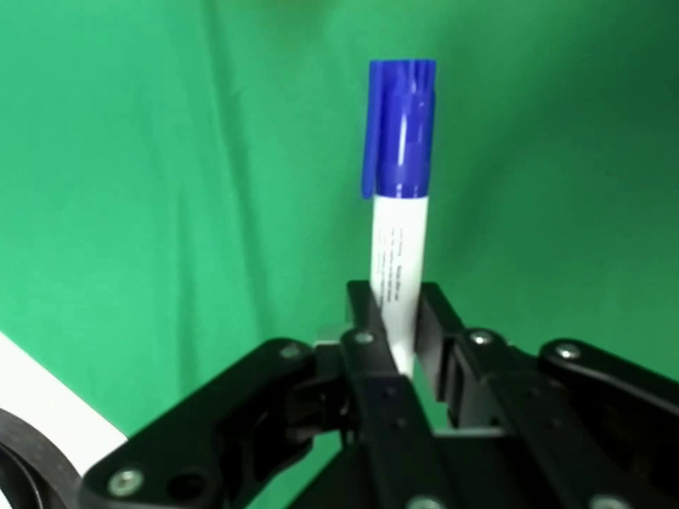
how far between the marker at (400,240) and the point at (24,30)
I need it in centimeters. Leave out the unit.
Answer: 24.6
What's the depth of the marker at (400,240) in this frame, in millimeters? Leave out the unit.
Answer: 152
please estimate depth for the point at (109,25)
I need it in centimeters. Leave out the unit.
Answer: 25.8
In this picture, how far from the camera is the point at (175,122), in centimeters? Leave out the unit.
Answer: 27.2
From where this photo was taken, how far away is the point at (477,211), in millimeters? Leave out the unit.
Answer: 267
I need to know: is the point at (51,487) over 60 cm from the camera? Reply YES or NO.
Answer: NO
